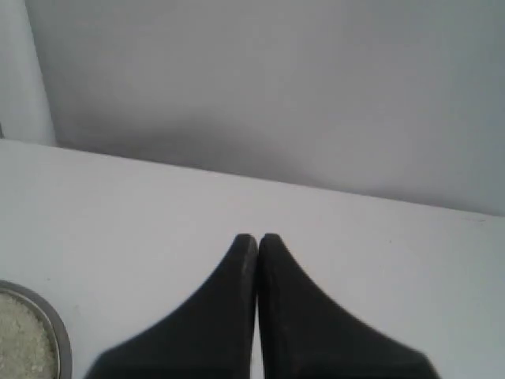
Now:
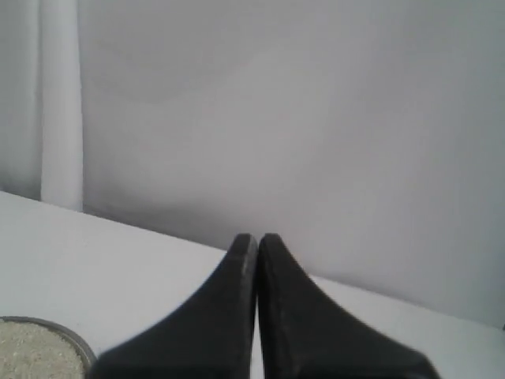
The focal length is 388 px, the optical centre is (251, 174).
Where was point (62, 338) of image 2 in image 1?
[16, 300]
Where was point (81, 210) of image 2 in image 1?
[55, 142]
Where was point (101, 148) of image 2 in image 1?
[62, 59]
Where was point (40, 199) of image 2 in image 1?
[2, 134]
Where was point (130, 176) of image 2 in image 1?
[105, 92]
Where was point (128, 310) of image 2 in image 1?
[113, 254]
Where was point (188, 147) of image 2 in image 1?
[170, 42]
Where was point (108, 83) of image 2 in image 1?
out of view
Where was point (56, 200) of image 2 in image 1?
[19, 130]
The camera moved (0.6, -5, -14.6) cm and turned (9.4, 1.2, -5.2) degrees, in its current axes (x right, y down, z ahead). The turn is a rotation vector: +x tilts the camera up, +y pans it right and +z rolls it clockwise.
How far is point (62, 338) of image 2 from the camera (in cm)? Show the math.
Same point in image 1: (16, 300)
Lens distortion: small
With the camera's turn undone = (16, 300) rotated by (-9.4, -1.2, 5.2) degrees = (-26, 352)
Shift in x = -26 − 62 = -88 px
Pixels from centre = -26 − 251 = -277 px
Depth = (focal length × move right − pixels from centre × move ahead) / shift = (388 × 0.6 − (-277) × (-14.6)) / (-88) = (232.8 − 4044.2) / (-88) = -3811.4 / (-88) = 43.3 cm
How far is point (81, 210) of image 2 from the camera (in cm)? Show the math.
Same point in image 1: (55, 142)
Lens distortion: small
With the camera's turn undone = (55, 142) rotated by (-9.4, -1.2, 5.2) degrees = (46, 188)
Shift in x = 46 − 81 = -35 px
Pixels from centre = 46 − 251 = -205 px
Depth = (focal length × move right − pixels from centre × move ahead) / shift = (388 × 0.6 − (-205) × (-14.6)) / (-35) = (232.8 − 2993) / (-35) = -2760.2 / (-35) = 78.9 cm
